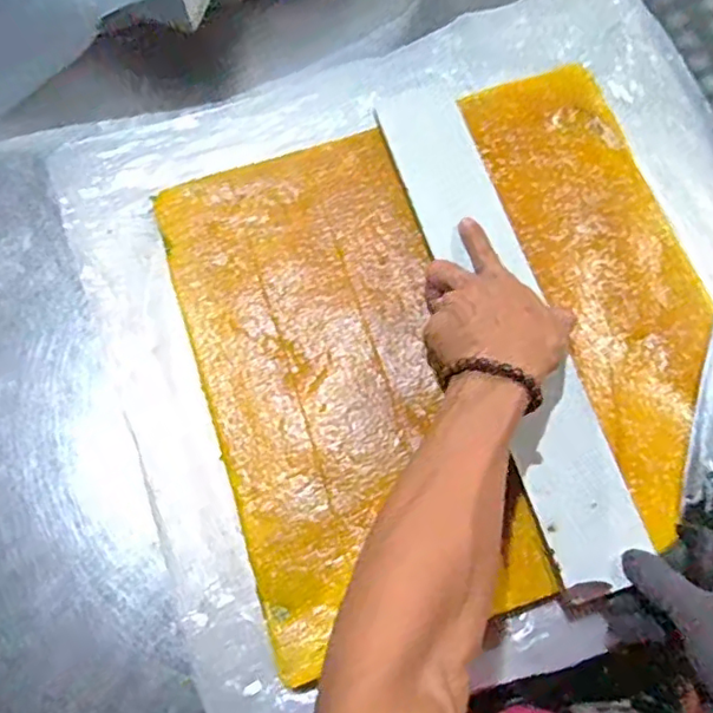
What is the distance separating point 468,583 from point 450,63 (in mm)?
534

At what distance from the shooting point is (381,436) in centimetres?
54.3

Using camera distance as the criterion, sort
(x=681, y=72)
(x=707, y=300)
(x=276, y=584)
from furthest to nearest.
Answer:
(x=681, y=72) > (x=707, y=300) > (x=276, y=584)

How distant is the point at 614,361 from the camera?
1.823 ft

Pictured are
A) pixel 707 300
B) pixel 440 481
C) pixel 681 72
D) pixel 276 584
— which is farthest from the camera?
pixel 681 72

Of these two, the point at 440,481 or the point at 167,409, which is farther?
the point at 167,409

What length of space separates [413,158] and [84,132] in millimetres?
333

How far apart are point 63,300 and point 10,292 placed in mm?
55

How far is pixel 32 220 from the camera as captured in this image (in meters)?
0.65

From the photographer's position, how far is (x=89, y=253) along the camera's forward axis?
2.071ft

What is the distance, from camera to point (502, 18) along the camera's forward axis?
0.70 m

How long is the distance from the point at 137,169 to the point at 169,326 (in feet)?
0.54

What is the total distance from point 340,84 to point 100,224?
0.898 ft

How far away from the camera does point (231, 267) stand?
0.59 metres

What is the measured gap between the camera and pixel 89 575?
554 mm

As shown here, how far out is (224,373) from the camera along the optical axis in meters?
0.57

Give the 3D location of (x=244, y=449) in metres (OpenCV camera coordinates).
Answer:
(-0.091, 0.075, 0.547)

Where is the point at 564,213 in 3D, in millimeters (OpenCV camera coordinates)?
(188, -129, 598)

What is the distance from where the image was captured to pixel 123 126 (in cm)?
66.8

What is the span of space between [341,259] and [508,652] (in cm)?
35.0

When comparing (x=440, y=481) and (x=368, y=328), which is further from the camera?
(x=368, y=328)

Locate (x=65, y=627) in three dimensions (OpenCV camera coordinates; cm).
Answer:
(-23.3, 21.7, 54.3)

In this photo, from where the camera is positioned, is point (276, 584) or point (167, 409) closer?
point (276, 584)
